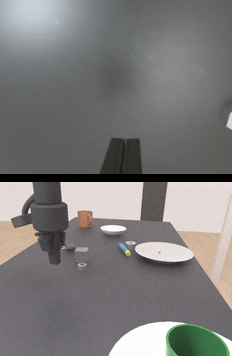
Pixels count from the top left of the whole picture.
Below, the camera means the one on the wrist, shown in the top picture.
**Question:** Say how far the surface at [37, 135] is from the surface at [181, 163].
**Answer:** It's about 6.7 inches.

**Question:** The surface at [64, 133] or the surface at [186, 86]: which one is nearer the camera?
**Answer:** That would be the surface at [186, 86].

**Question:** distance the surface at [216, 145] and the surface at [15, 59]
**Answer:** Straight line: 9.1 inches.

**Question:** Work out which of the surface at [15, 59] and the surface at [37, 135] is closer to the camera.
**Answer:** That's the surface at [15, 59].

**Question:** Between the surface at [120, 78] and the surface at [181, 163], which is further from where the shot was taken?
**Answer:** The more distant is the surface at [181, 163].

